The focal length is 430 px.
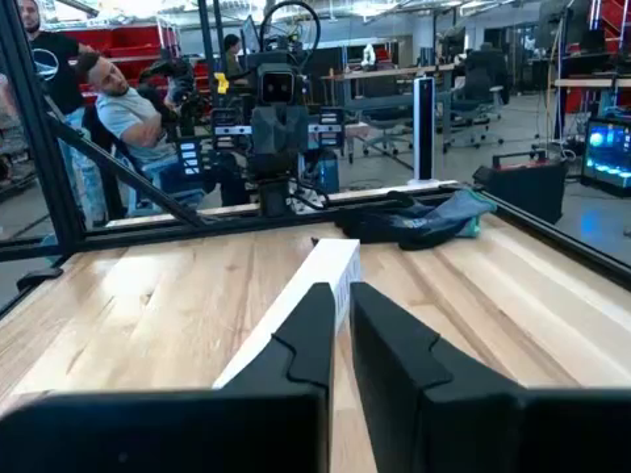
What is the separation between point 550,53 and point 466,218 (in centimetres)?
381.5

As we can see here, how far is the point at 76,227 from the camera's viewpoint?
714 mm

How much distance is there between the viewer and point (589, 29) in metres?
3.392

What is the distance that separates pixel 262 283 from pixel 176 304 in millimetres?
108

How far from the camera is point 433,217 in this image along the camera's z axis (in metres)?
0.669

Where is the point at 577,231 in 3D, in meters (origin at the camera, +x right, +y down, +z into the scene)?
(1.537, -0.027, 2.512)

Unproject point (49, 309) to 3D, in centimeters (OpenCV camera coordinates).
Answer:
(-33.8, 9.3, 53.0)

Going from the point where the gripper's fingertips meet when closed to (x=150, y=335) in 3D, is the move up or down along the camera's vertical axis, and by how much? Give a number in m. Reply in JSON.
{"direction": "down", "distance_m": 0.087}

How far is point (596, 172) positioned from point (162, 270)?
11.873ft

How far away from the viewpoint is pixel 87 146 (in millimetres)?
692

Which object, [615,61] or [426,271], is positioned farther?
[615,61]

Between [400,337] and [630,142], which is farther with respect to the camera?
[630,142]

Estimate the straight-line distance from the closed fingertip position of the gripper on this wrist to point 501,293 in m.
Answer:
0.411

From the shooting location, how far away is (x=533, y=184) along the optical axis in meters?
2.521

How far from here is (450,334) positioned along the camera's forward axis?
40.4 centimetres

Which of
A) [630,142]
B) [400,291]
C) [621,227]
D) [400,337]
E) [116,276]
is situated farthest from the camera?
[630,142]

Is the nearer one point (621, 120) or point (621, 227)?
point (621, 227)

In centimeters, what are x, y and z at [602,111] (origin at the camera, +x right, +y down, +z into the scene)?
(225.5, -98.6, 336.4)

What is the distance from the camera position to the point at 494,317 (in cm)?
42.7

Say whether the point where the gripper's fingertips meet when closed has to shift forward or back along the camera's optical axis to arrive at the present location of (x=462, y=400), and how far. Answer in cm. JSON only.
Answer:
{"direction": "back", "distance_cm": 5.5}

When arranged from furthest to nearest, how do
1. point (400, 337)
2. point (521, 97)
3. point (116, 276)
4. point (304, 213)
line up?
1. point (521, 97)
2. point (304, 213)
3. point (116, 276)
4. point (400, 337)

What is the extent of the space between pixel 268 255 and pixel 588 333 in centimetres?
40.7

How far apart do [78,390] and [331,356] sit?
1.270 ft

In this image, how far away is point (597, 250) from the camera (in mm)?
518

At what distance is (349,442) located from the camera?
0.973 ft

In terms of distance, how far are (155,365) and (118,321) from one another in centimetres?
11.9

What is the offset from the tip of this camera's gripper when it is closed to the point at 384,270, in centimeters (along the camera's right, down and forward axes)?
(8.0, 2.4, 44.3)
